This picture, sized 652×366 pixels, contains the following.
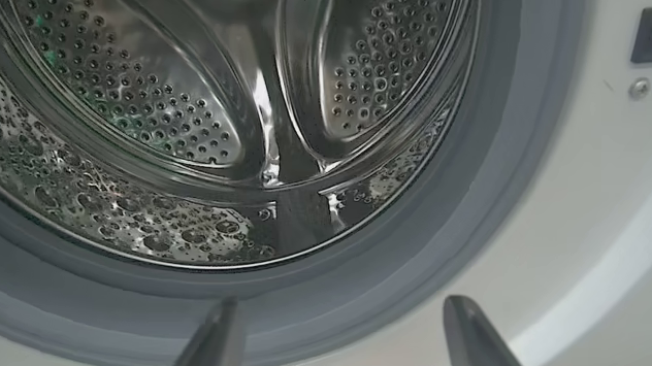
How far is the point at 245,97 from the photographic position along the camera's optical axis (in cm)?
58.5

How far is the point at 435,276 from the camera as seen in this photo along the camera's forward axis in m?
0.265

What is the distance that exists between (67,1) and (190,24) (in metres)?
0.124

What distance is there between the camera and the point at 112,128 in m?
0.595

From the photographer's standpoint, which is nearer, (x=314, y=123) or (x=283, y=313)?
(x=283, y=313)

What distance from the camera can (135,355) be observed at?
11.35 inches

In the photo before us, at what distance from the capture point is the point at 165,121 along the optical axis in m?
0.597

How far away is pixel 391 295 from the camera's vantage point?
10.75 inches

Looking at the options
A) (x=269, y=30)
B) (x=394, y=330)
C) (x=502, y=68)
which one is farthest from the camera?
(x=269, y=30)

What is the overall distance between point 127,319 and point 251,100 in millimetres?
350

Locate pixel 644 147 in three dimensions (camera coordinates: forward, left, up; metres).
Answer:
(0.222, -0.141, 0.016)

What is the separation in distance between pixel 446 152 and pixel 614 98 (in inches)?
2.91

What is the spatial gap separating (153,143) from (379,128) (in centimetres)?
26.4

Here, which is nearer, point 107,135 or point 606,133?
point 606,133

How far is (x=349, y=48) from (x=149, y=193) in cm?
27.4

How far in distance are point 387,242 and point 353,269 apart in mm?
26

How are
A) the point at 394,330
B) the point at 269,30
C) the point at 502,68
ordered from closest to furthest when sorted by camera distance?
the point at 502,68, the point at 394,330, the point at 269,30

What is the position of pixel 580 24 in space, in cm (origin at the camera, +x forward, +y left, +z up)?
(20.5, -10.0, 6.2)

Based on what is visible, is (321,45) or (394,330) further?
(321,45)

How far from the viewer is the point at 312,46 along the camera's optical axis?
56.9 cm

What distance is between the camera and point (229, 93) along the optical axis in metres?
0.583

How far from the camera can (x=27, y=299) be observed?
10.66 inches

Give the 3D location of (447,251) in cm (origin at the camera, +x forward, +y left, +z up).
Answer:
(25.9, -6.3, -3.6)
